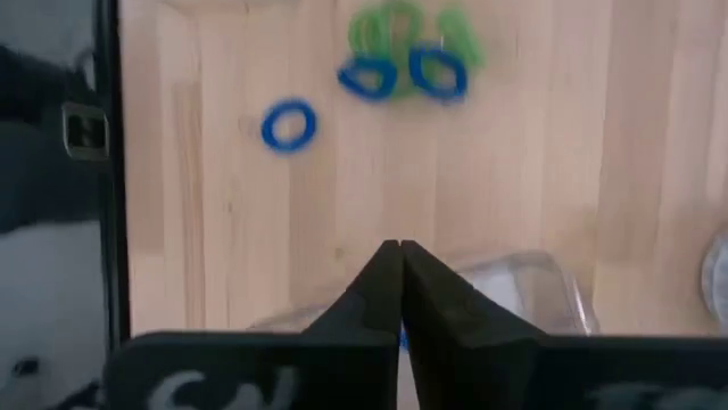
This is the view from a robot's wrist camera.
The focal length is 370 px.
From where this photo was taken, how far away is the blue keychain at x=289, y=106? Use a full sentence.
Measured from the camera, the blue keychain at x=289, y=106 is 357 millimetres away.
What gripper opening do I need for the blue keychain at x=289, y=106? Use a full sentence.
The width across the blue keychain at x=289, y=106 works out to 55 millimetres.
